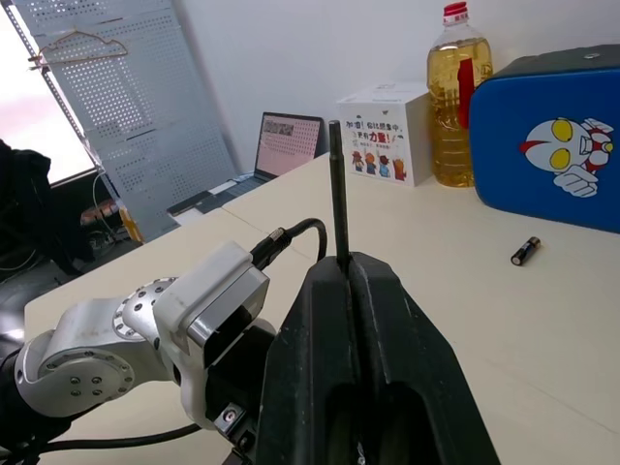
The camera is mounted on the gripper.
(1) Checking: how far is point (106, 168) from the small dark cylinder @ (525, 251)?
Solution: I get 143.0 centimeters.
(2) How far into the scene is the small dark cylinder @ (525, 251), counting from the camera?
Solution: I'd say 43.2 centimeters.
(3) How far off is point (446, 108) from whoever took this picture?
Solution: Roughly 57.6 centimeters.
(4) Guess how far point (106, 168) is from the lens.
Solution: Around 141.8 centimeters.
